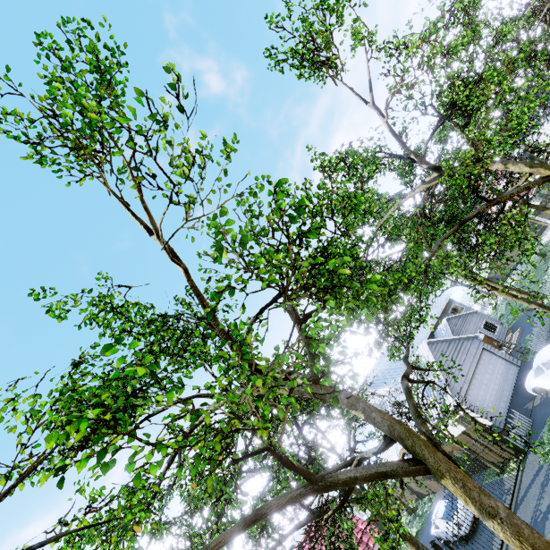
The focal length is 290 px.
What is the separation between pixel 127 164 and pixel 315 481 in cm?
721

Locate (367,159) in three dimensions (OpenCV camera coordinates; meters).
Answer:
(4.19, -5.24, 12.96)

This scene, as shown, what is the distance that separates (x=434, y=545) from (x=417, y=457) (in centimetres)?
1258

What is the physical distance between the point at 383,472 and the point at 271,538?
1192 centimetres

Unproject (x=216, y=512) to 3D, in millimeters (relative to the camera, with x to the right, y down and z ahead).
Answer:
(-1320, 5402, 6532)

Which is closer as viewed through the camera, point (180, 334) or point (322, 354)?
point (322, 354)

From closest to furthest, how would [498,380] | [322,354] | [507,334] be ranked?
[322,354] → [498,380] → [507,334]

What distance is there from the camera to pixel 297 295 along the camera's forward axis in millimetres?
8320

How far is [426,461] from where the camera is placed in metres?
5.16

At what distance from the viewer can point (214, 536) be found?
6.02 m

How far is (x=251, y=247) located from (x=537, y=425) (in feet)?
65.5

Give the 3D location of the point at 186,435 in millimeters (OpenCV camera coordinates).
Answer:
(-1123, 2042, 3646)

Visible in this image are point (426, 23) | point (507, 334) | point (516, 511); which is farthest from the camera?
point (507, 334)

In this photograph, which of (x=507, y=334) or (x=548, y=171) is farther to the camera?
(x=507, y=334)

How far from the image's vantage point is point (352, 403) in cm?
608

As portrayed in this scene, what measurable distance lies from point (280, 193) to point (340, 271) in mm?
1103

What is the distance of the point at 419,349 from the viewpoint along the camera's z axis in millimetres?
22755

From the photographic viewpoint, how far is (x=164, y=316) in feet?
25.3

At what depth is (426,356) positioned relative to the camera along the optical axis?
21975 mm

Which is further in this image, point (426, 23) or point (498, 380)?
point (498, 380)

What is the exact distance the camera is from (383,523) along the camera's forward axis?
6786 mm

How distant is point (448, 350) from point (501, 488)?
8.67 meters

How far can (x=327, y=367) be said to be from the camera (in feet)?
13.3
